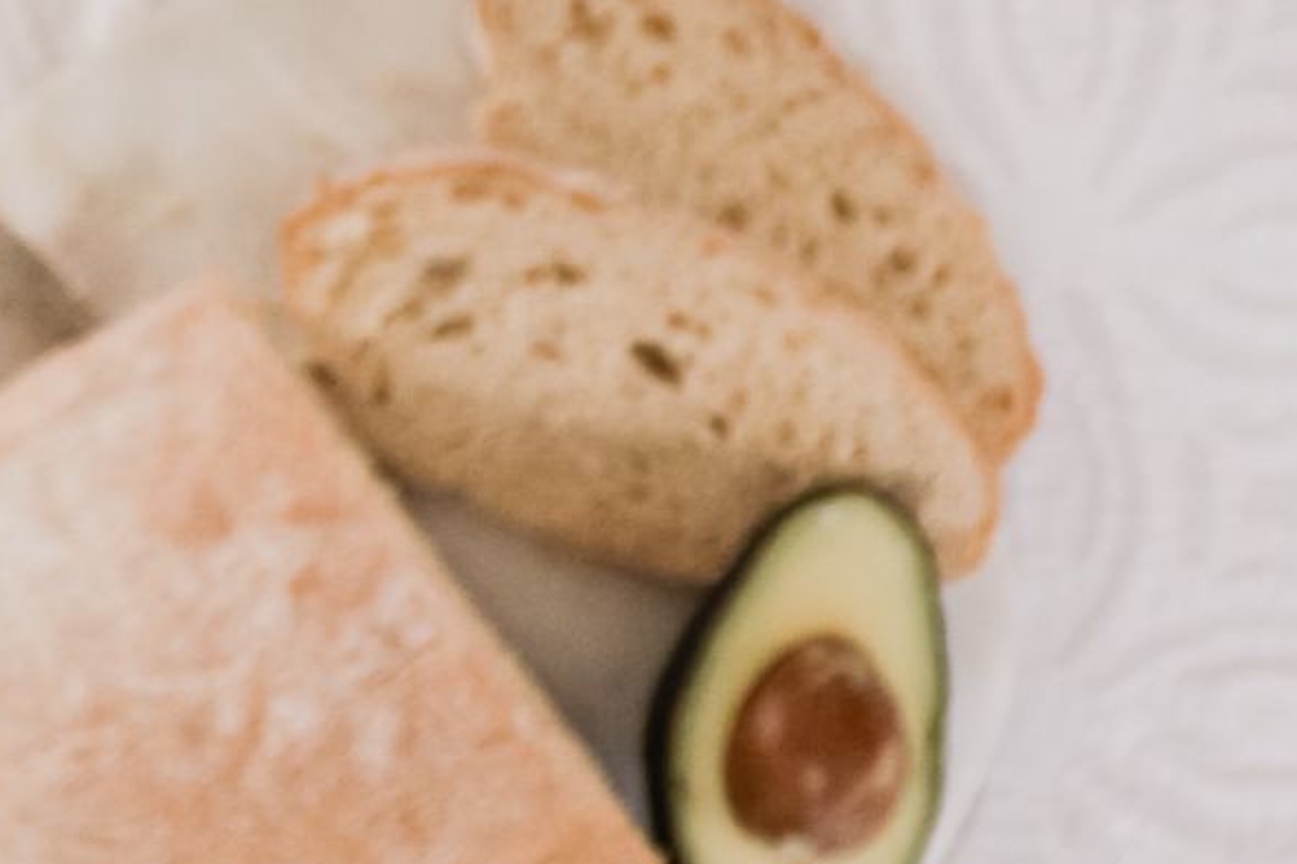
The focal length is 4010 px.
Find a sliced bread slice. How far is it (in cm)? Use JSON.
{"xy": [616, 363], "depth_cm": 73.5}
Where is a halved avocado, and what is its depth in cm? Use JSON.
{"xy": [805, 726], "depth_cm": 72.0}
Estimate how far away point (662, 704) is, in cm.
73.9
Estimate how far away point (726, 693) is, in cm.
73.1
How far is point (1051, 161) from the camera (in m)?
0.768
